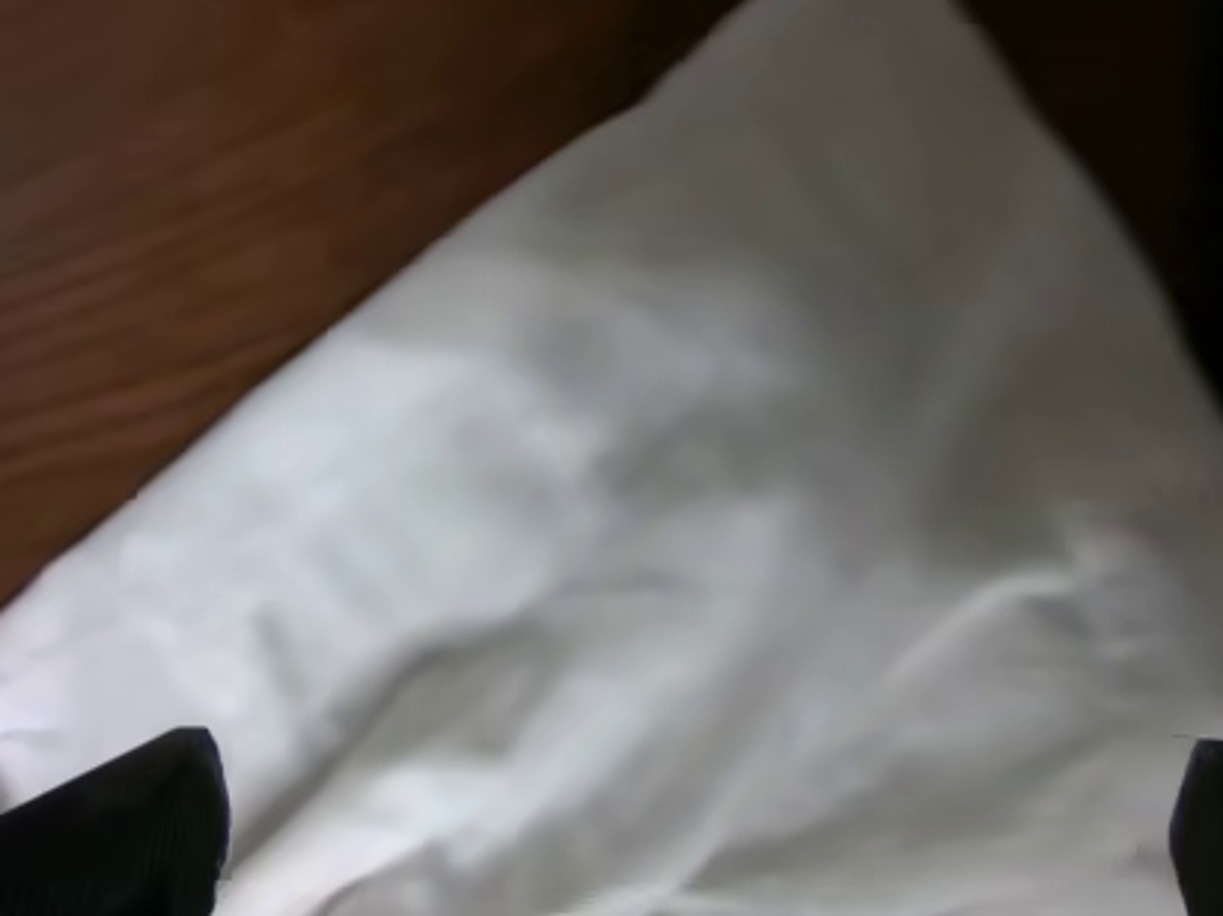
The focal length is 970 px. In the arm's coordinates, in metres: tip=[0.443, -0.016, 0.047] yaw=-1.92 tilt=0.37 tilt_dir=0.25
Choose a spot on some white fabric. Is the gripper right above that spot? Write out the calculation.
White fabric: pixel (709, 614)
Going straight down, the gripper lands at: (774, 649)
Offset right in the image ≈ -0.010 m
Offset up in the image ≈ 0.005 m
Image right, in the arm's axes = (cos(yaw), sin(yaw)) = (cos(-1.92), sin(-1.92)) = (-0.342, -0.940)
Image up, in the arm's axes = (-sin(yaw), cos(yaw)) = (0.940, -0.342)
Move = offset right × image right + offset up × image up = -0.010 × (-0.342, -0.940) + 0.005 × (0.940, -0.342) = (0.008, 0.008) m
New position = tip + move = (0.443, -0.016) + (0.008, 0.008) = (0.451, -0.008) m
Length of the move = √(0.008² + 0.008²) = 0.011 m
Lined up (within 0.02 m)? 0.011 < 0.02, so yes
